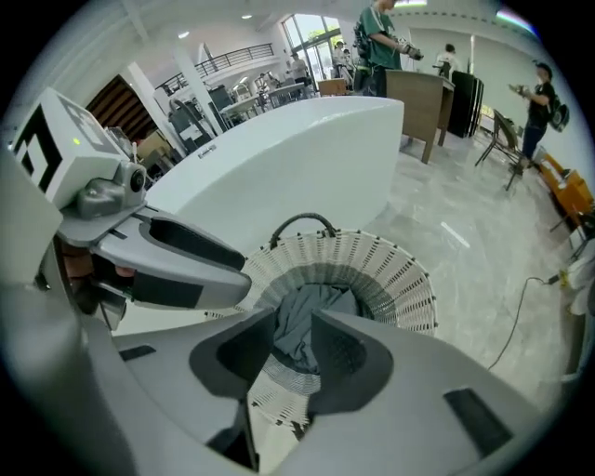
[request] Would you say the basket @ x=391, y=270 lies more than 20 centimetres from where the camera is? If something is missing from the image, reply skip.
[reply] yes
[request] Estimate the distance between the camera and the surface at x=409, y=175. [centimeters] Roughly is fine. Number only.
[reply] 83
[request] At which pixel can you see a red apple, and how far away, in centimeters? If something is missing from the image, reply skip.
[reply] skip
